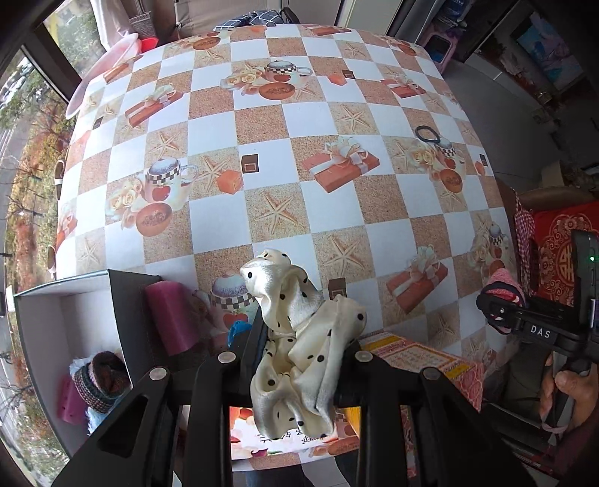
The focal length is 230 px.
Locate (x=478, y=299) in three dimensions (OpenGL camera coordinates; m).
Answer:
(0.199, -0.048, -0.186)

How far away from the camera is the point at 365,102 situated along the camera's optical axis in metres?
0.284

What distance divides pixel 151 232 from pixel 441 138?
459 millimetres

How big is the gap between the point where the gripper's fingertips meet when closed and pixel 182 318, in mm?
126

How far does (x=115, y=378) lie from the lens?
15.5cm

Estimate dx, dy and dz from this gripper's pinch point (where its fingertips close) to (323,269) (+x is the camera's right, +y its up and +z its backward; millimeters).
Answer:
(32, 19, -119)

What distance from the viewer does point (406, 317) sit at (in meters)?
0.254

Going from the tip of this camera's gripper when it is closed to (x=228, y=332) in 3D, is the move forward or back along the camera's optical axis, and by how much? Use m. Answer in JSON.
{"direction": "forward", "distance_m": 0.100}

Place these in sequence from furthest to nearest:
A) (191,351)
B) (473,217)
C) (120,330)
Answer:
(473,217)
(191,351)
(120,330)

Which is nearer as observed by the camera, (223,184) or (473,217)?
(223,184)

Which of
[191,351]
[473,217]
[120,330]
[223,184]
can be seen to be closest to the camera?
[120,330]

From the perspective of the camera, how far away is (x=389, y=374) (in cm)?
6.8

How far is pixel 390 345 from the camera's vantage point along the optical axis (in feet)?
0.635

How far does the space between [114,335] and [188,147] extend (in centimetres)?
25.7

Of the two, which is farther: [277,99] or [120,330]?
[277,99]

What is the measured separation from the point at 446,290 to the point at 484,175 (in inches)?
9.72

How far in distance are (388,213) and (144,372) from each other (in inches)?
12.22

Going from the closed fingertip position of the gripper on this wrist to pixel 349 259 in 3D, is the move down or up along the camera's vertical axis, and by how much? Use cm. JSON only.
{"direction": "up", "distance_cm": 3.1}

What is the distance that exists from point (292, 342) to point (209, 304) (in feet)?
0.560

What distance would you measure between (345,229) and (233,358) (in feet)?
0.686

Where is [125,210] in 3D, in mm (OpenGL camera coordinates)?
(-216, 58, -233)

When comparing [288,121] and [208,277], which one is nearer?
[208,277]

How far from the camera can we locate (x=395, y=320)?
0.252 meters

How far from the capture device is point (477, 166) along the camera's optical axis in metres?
0.298

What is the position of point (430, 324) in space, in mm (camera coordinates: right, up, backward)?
(181, -91, -256)

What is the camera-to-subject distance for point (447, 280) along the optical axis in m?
0.266

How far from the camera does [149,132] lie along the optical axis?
24.6cm
